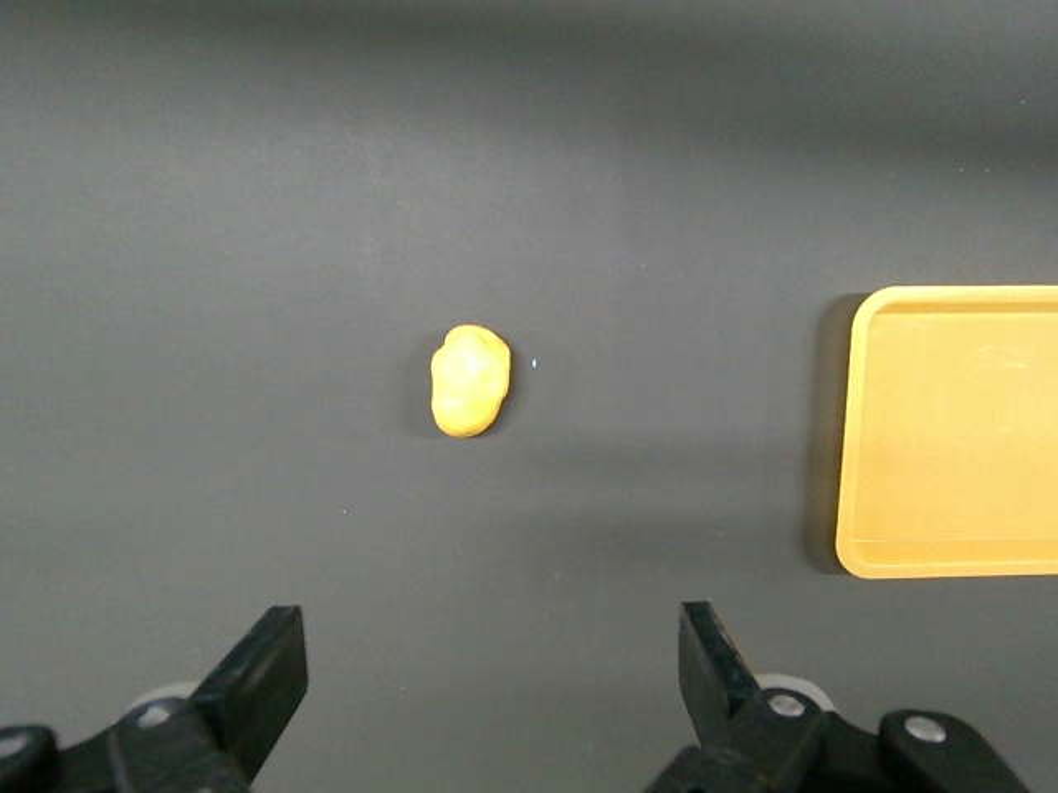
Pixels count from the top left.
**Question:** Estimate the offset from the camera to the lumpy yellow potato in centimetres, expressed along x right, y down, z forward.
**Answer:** (-4.9, -3.2, 50.9)

